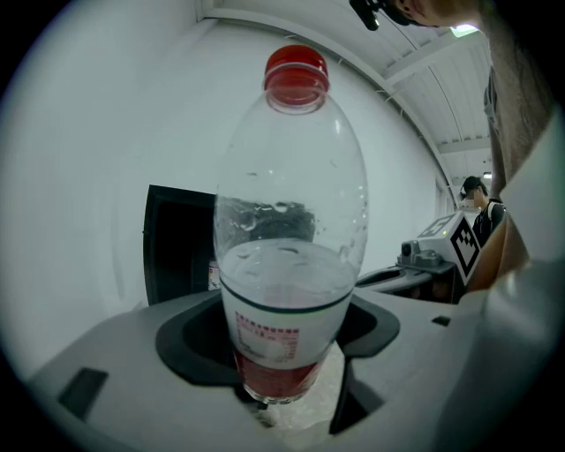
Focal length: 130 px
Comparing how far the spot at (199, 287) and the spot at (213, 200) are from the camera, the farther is the spot at (199, 287).
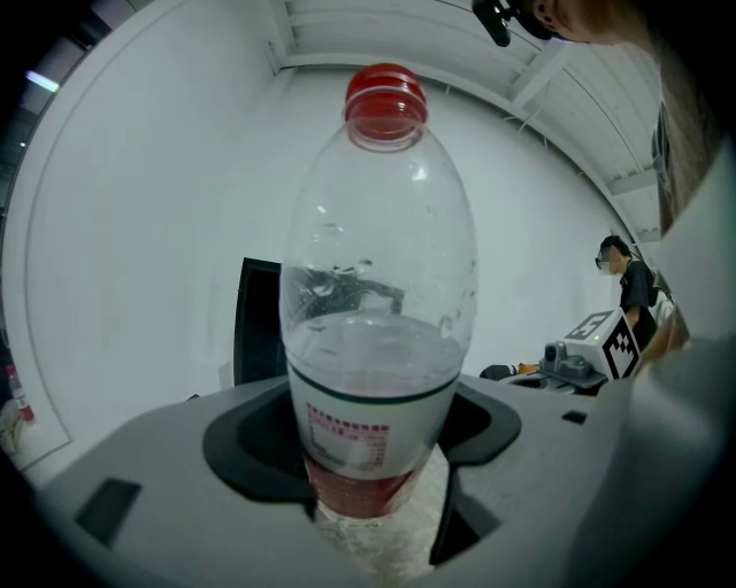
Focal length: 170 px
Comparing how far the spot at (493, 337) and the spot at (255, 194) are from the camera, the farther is the spot at (493, 337).
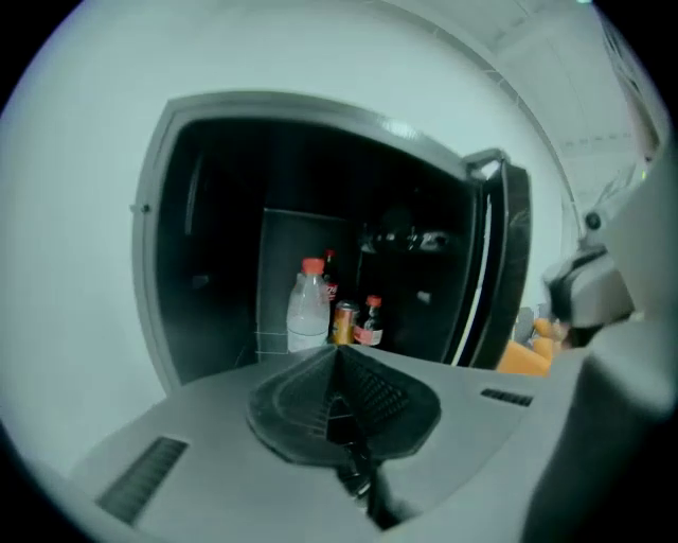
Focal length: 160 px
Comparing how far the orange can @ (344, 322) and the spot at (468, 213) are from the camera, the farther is the orange can @ (344, 322).
